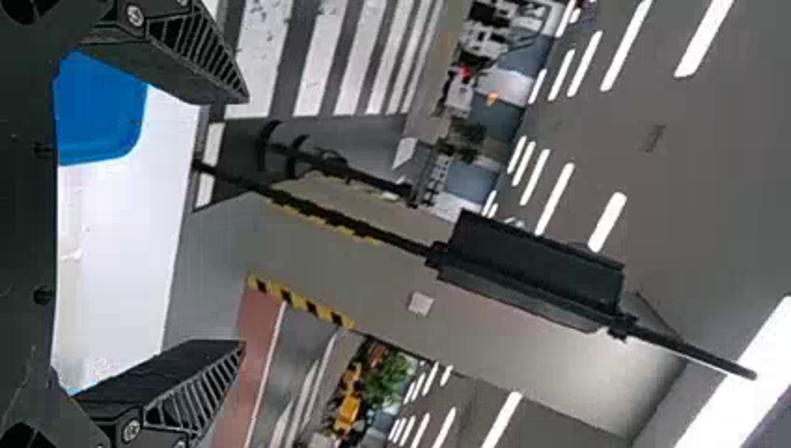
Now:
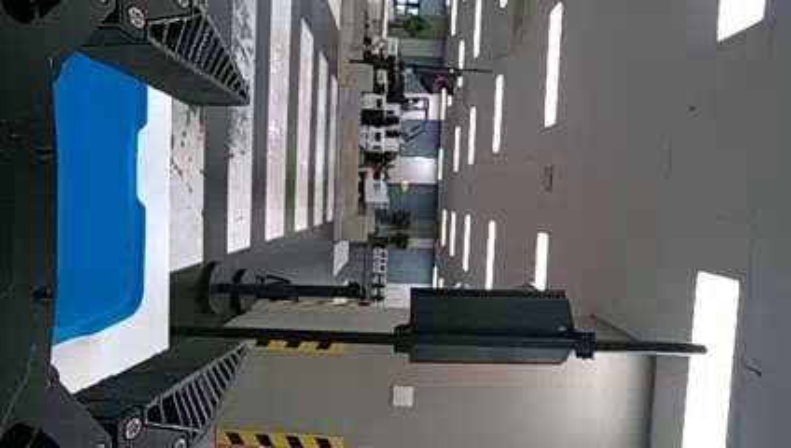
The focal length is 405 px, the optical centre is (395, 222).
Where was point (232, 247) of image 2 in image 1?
[299, 111]
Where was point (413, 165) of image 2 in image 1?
[507, 79]
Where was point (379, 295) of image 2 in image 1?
[430, 201]
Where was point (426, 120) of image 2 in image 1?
[539, 32]
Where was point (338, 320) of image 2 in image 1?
[382, 214]
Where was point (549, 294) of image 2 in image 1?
[605, 262]
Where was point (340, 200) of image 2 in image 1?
[420, 95]
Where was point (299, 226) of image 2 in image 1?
[371, 110]
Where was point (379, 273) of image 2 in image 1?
[437, 180]
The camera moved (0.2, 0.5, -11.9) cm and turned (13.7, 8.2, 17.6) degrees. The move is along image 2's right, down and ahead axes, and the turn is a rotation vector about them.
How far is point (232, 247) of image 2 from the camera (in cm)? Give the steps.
Same point in image 1: (299, 111)
Lens distortion: small
With the camera's turn undone = (299, 111) rotated by (-13.7, -8.2, -17.6) degrees = (224, 250)
Parallax in x = 224 - 232 = -8 px, too small to triangulate
Estimated depth ≈ 267.9 cm
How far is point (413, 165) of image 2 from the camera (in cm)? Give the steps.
Same point in image 1: (507, 79)
Lens distortion: small
With the camera's turn undone = (507, 79) rotated by (-13.7, -8.2, -17.6) degrees = (412, 166)
Parallax in x = 412 - 413 = -1 px, too small to triangulate
Estimated depth ≈ 1236.4 cm
